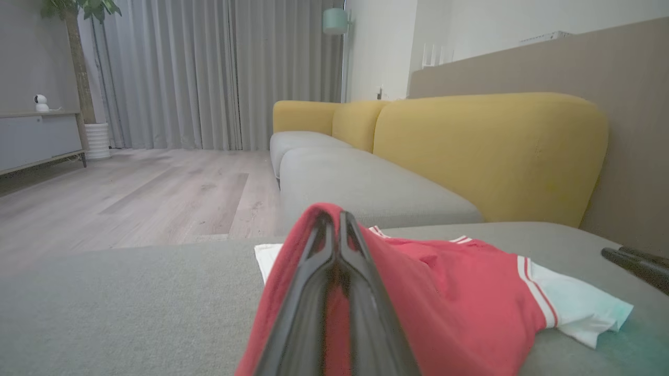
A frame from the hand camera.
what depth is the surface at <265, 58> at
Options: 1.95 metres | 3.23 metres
3.23 metres
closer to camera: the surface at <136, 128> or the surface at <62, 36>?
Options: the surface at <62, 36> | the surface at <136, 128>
the surface at <62, 36>
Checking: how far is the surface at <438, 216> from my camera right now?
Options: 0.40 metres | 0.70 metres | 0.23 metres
0.70 metres
